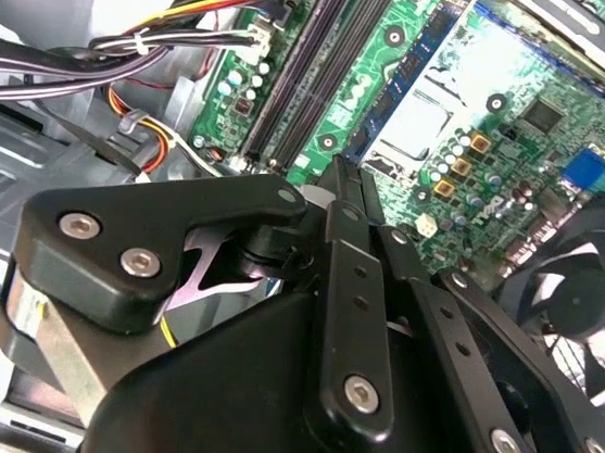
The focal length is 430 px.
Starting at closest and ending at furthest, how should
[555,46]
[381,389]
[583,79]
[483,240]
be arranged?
[381,389] < [555,46] < [583,79] < [483,240]

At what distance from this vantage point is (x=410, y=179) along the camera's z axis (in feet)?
0.932

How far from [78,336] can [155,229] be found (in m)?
0.023

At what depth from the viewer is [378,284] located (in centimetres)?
9.5

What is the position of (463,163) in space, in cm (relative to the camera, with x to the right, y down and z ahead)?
(10.3, -4.0, 27.1)

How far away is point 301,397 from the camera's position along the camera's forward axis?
0.228ft

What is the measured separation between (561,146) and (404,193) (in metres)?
0.103

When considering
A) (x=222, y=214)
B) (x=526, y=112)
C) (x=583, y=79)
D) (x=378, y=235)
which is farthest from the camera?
(x=526, y=112)

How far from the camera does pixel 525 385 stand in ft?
0.321

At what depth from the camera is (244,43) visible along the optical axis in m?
0.220

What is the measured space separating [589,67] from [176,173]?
25.5 centimetres

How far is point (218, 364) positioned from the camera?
0.224 ft

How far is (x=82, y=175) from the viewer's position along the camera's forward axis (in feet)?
0.695

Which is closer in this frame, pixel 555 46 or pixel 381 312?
pixel 381 312

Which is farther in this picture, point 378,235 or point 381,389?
point 378,235

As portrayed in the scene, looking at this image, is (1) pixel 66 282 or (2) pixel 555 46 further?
(2) pixel 555 46

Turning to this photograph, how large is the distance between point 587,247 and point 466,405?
20.3 centimetres

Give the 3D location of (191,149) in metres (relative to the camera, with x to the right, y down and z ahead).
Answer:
(-0.074, -0.051, 0.287)

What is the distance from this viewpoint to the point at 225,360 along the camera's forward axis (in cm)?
6.9

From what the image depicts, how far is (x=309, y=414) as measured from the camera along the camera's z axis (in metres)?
0.065

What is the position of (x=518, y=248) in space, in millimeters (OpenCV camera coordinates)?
(156, 16, 305)

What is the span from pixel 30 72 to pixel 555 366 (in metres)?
0.218

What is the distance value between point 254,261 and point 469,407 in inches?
2.45
